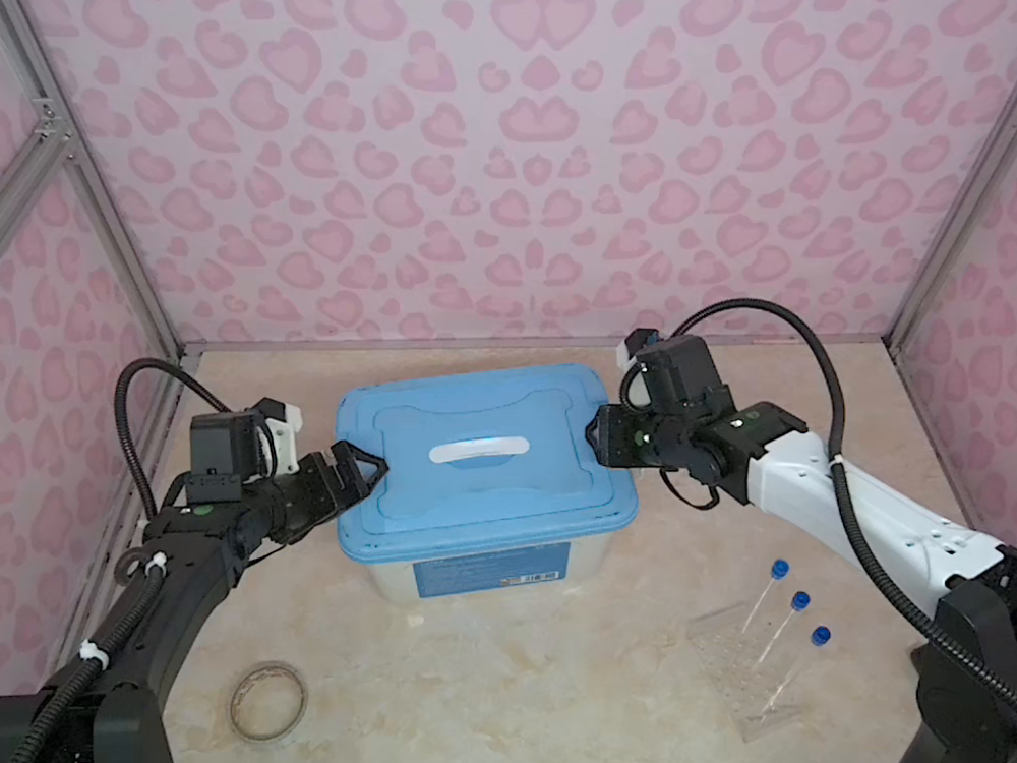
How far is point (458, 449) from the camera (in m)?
0.879
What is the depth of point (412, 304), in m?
1.201
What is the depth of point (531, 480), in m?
0.853
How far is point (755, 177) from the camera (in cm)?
104.5
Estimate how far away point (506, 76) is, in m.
0.943
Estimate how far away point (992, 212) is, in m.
1.039
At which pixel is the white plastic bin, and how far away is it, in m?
(569, 562), 0.911 m
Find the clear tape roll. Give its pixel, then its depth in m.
(268, 663), 0.893 m
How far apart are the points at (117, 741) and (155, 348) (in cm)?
91.7
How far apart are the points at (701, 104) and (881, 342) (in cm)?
55.0
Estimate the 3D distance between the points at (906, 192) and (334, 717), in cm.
102.2
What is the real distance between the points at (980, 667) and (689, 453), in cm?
27.8
